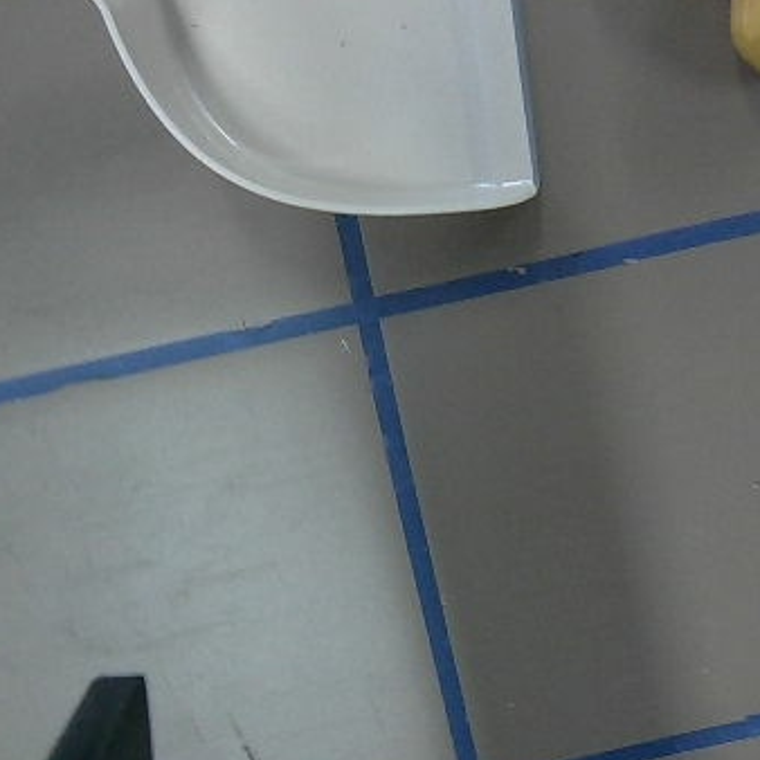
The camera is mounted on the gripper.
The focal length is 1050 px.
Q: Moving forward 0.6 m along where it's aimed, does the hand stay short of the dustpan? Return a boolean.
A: False
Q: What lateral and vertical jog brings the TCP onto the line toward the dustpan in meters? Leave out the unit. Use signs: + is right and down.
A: -0.051, -0.140
